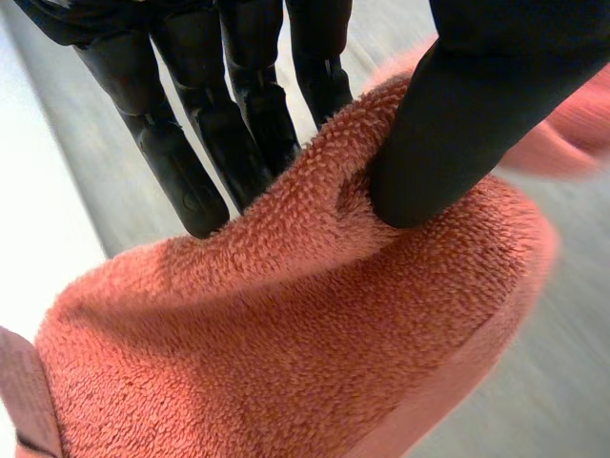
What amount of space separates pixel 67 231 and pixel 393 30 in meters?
0.74

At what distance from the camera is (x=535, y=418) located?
0.50m

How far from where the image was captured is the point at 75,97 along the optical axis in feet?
2.79

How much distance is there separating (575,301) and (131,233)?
30.33 inches

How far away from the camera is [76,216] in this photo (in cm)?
75.6

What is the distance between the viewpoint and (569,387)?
0.50 metres

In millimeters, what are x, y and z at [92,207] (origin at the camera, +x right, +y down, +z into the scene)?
(-445, -51, 777)

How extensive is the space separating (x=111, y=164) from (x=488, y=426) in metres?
0.83

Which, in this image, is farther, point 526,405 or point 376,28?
point 376,28

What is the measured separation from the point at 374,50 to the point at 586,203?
18.08 inches

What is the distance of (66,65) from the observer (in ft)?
2.89

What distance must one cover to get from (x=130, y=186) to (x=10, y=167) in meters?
0.21

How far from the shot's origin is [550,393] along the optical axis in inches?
19.71

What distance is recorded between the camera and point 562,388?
0.50 m

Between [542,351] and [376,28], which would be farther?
[376,28]

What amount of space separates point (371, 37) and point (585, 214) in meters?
0.50

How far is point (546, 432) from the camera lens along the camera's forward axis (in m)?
0.49

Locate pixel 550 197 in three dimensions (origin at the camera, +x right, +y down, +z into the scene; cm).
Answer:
(37.1, -5.2, 56.3)

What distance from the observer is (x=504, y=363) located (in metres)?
0.52

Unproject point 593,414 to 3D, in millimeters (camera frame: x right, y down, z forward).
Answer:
(378, 240, 488)

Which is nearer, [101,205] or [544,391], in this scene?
[544,391]
